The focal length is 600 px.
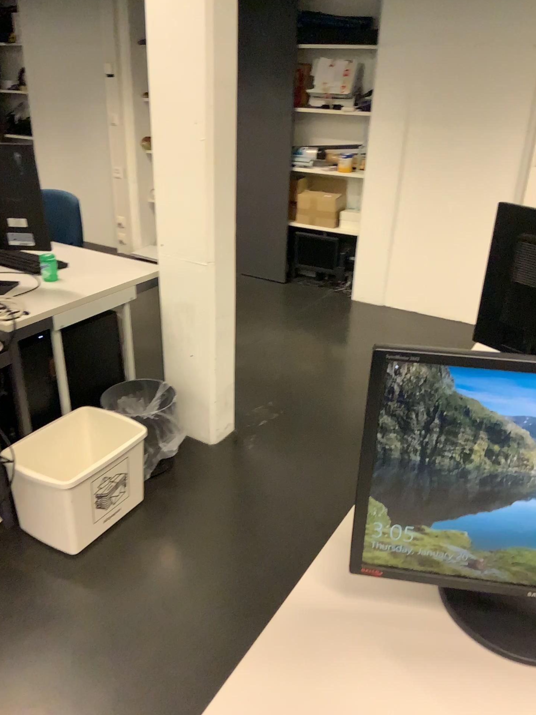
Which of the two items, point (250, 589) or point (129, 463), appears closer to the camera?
point (250, 589)

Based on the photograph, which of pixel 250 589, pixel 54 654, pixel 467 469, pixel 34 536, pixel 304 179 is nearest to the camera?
pixel 467 469

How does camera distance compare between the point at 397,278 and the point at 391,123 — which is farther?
the point at 397,278

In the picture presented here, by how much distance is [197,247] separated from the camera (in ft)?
7.52

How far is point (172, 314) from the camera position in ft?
7.83

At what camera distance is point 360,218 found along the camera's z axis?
416cm

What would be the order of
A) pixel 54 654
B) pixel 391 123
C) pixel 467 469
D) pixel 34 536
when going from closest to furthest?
1. pixel 467 469
2. pixel 54 654
3. pixel 34 536
4. pixel 391 123

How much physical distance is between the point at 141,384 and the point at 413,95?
255 centimetres

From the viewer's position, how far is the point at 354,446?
2.65 m

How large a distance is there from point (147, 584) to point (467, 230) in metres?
2.96

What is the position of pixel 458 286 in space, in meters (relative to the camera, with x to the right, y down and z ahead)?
(1.27, -0.47, 3.98)

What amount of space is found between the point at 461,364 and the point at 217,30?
170 centimetres

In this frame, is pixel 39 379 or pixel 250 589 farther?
pixel 39 379

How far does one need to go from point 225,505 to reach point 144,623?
585mm

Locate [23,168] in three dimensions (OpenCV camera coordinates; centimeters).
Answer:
(-86, -66, 209)

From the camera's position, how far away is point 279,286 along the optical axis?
4.66 meters

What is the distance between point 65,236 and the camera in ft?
9.74

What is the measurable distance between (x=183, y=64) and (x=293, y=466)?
1.58 meters

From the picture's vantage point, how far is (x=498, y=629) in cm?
89

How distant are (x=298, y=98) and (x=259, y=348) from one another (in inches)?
75.0

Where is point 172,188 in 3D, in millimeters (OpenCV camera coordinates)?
(-349, -617, 2175)

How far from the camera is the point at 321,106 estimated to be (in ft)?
13.7

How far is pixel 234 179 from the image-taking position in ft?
14.1
